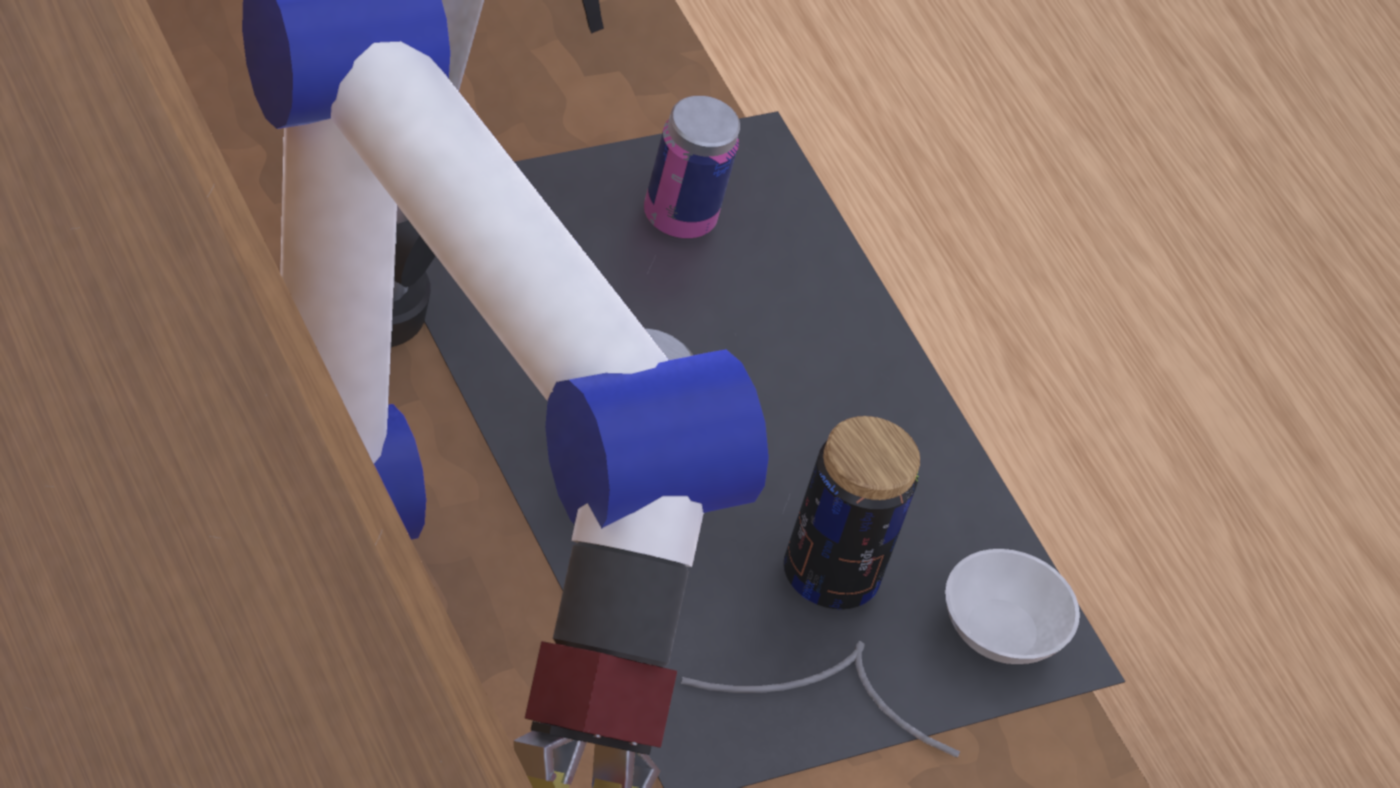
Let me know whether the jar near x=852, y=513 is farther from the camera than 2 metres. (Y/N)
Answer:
Y.
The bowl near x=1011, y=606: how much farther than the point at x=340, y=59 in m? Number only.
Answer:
0.43
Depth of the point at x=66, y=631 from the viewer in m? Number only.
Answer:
2.62
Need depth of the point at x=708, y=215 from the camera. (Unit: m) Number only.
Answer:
2.95
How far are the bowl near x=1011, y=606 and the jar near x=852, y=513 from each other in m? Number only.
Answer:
0.19
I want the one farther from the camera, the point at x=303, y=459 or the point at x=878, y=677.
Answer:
point at x=878, y=677
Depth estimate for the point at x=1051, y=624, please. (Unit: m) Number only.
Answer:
2.76
